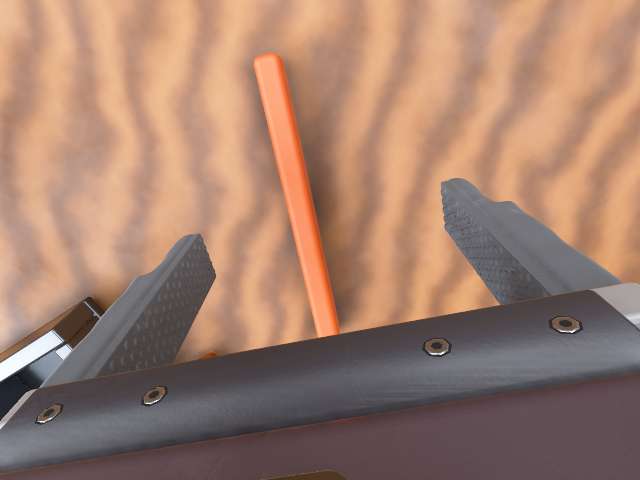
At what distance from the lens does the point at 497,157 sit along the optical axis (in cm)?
23.8

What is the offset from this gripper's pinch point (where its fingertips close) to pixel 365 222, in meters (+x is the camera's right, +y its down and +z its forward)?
(0.028, -0.007, 0.069)

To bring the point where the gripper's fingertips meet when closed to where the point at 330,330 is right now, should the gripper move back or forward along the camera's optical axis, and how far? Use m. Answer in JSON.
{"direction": "forward", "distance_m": 0.070}

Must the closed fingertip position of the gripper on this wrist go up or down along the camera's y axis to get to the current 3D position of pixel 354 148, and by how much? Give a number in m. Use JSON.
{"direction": "up", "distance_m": 0.051}

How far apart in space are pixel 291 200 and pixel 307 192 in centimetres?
1.0

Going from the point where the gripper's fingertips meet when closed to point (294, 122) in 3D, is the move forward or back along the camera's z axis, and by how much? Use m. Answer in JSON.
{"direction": "forward", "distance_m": 0.031}

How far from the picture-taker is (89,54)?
222 mm

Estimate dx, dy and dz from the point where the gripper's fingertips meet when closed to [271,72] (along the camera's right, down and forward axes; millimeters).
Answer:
(-26, -81, 16)

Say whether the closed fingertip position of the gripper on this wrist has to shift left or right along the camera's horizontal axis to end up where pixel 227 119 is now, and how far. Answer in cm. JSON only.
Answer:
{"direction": "left", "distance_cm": 5.5}

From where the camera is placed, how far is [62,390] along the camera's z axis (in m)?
0.079

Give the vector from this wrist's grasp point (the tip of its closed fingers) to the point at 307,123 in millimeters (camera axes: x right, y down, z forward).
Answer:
(-8, -64, 48)

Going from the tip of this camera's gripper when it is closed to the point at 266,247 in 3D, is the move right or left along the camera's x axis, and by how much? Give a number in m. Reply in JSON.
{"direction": "left", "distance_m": 0.036}

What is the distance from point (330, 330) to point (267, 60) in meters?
0.162

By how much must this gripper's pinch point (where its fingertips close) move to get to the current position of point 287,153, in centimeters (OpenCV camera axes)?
(-1.9, -4.3, 3.0)

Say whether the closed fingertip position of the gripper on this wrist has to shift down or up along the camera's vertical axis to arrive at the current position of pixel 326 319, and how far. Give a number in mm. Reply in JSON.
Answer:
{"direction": "down", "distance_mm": 54}

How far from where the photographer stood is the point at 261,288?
0.896ft

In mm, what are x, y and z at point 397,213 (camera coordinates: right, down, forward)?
(49, -17, 252)

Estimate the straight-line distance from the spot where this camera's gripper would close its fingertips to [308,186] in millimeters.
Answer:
55

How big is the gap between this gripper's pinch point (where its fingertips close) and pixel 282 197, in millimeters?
72
